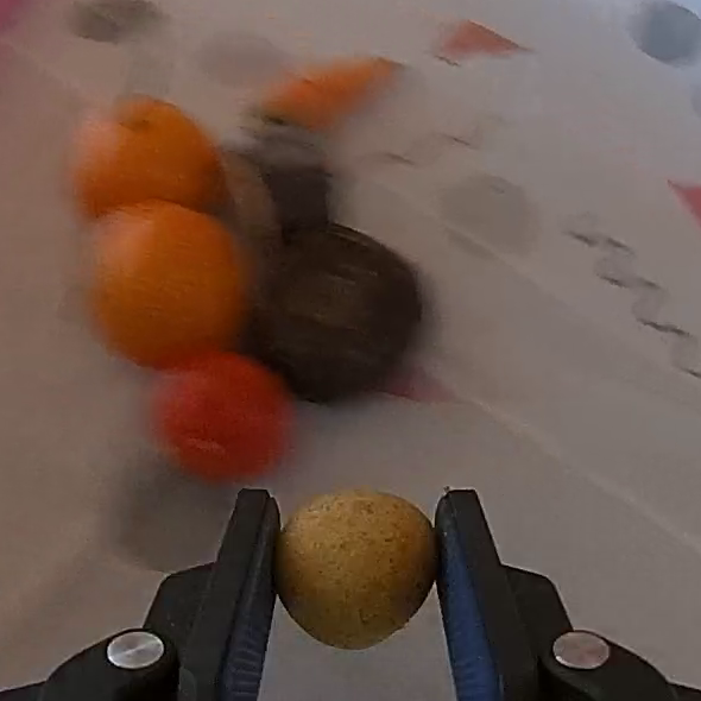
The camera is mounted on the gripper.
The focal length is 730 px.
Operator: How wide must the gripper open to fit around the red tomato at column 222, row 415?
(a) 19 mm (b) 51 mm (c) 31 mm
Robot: (c) 31 mm
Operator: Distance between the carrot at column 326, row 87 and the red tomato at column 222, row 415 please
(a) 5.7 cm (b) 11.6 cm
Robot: (b) 11.6 cm
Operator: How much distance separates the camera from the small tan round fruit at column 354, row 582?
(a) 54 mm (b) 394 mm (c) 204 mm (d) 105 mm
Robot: (d) 105 mm
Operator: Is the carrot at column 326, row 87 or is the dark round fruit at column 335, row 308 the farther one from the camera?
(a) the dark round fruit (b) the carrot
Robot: (b) the carrot
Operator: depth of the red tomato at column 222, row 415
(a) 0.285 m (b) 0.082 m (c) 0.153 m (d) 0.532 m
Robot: (c) 0.153 m
